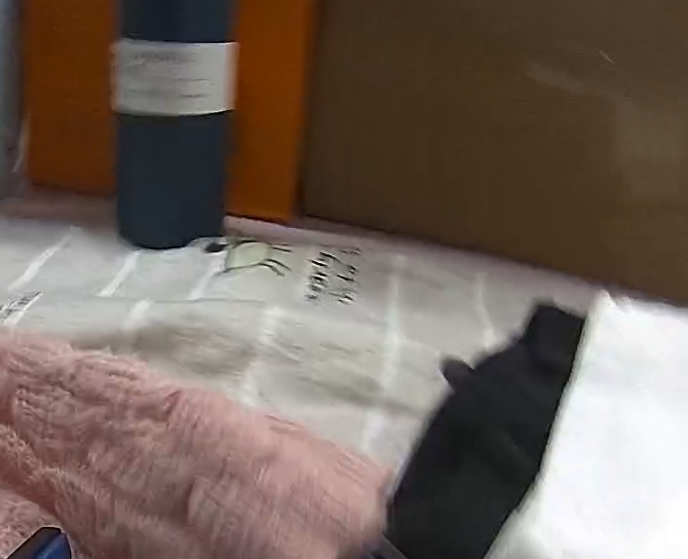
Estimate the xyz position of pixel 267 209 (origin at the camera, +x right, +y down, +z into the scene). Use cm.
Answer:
(-4.6, -4.3, 44.4)

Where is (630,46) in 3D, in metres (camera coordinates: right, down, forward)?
(0.169, -0.137, 0.385)

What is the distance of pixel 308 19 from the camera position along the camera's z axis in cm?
40.5

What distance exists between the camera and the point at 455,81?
41.3 cm

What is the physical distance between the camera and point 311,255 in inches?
15.90

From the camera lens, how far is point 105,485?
125 mm

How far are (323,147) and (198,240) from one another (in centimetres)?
10.5

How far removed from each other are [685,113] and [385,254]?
0.203 m

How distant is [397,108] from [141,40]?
0.156 meters

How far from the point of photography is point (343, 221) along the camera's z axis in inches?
18.11

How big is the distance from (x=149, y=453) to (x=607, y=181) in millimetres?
362

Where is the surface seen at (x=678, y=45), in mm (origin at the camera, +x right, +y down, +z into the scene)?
(199, -139, 378)

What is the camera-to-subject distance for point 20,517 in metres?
0.128

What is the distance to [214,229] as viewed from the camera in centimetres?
38.9

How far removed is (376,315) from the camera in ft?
1.147

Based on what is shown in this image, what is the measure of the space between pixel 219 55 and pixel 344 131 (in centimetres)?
10.9

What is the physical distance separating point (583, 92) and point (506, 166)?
66 mm

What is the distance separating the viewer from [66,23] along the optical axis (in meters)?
0.410
